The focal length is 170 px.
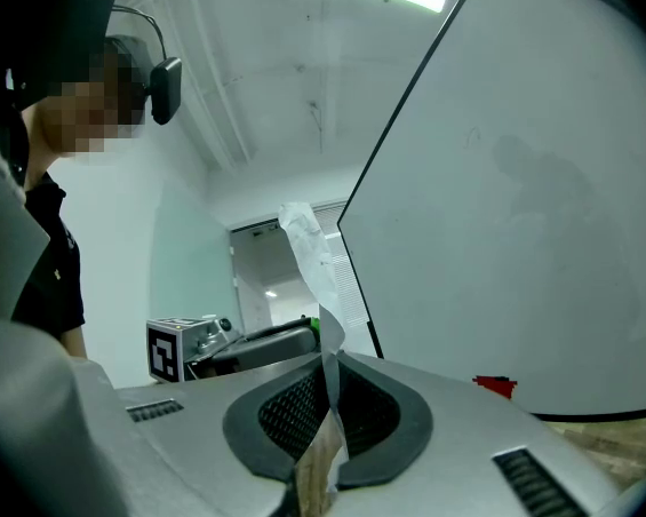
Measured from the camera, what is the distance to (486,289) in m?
0.26

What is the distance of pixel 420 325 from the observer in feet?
1.49

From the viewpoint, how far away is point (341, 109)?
1920 mm

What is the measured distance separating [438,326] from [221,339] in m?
0.48

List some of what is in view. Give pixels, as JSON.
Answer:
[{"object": "paper", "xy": [304, 240]}]

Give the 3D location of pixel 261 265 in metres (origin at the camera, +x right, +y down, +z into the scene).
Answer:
(-1.242, 0.146, 3.385)

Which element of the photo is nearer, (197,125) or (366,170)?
(366,170)

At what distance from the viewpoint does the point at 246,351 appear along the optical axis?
0.469 ft

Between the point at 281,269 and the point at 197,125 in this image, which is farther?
the point at 281,269

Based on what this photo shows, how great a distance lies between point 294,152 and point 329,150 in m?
0.47

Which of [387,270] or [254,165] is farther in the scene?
[254,165]

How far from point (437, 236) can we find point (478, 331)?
23.8cm

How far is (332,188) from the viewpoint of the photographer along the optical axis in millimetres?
1887

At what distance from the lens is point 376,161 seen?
20.77 inches

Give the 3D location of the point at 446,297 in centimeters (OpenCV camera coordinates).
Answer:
(30.1, 9.6, 35.7)

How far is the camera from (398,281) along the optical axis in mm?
535

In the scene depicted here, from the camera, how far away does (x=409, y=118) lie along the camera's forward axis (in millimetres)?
353

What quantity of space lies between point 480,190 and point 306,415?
414 mm
